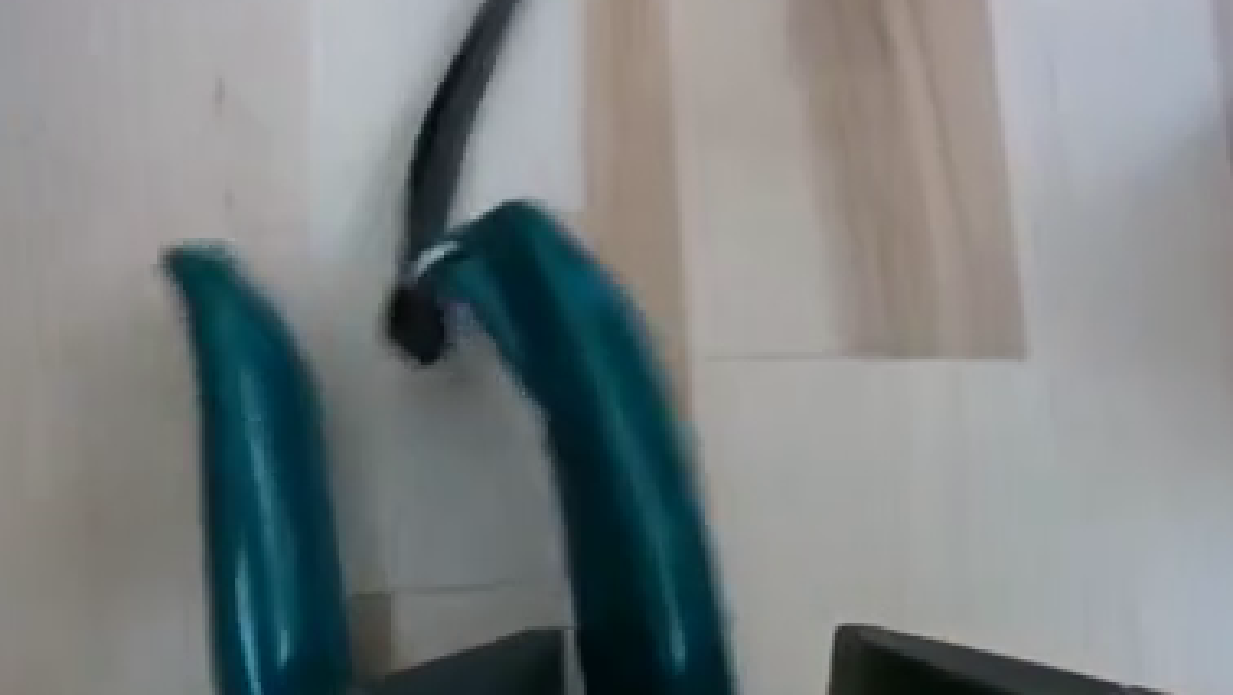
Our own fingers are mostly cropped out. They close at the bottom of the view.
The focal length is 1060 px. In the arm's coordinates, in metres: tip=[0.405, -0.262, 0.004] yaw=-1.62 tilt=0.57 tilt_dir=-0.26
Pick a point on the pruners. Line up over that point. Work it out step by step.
Pruners: at (618, 553)
Going straight down, the gripper lands at: (705, 681)
Offset right in the picture ≈ -0.010 m
Offset up in the picture ≈ 0.014 m
Picture right, in the arm's axes = (cos(yaw), sin(yaw)) = (cos(-1.62), sin(-1.62)) = (-0.049, -0.999)
Picture up, in the arm's axes = (-sin(yaw), cos(yaw)) = (0.999, -0.049)
Move = offset right × picture right + offset up × picture up = -0.010 × (-0.049, -0.999) + 0.014 × (0.999, -0.049) = (0.014, 0.009) m
Goal = tip + move = (0.405, -0.262) + (0.014, 0.009) = (0.419, -0.253) m
Length of the move = √(0.014² + 0.009²) = 0.017 m
Already lined up (within 0.02 m)? 0.017 < 0.02, so yes
